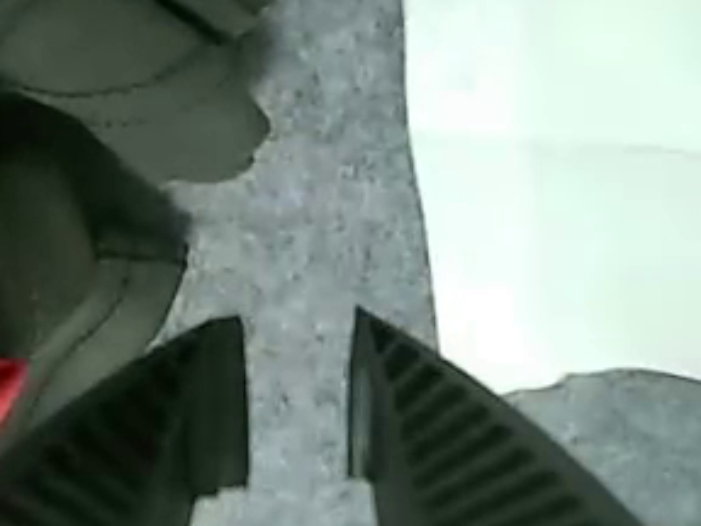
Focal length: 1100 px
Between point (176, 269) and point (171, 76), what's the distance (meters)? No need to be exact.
~0.04 meters

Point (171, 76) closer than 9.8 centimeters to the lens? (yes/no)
No

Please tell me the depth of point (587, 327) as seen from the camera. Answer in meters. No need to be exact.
~0.19 meters

